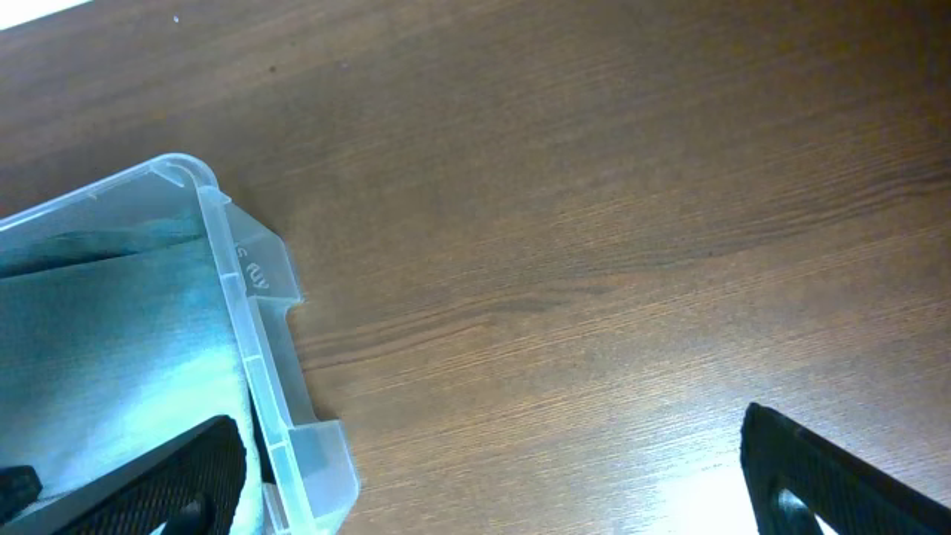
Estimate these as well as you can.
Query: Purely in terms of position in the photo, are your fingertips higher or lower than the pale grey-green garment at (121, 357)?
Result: In the photo, the fingertips appear lower than the pale grey-green garment at (121, 357).
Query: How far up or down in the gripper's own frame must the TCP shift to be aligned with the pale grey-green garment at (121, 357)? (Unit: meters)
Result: The TCP, moving up or down in the tool frame to center on the pale grey-green garment at (121, 357), needs to go 0.147 m down.
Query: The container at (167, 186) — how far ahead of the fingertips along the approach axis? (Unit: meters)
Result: 0.236 m from the fingertips.
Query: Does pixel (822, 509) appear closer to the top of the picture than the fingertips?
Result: No.
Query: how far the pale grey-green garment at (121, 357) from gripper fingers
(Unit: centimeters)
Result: The pale grey-green garment at (121, 357) is 38.8 cm away.
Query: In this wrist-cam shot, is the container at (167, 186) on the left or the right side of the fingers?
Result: Left for the container at (167, 186).
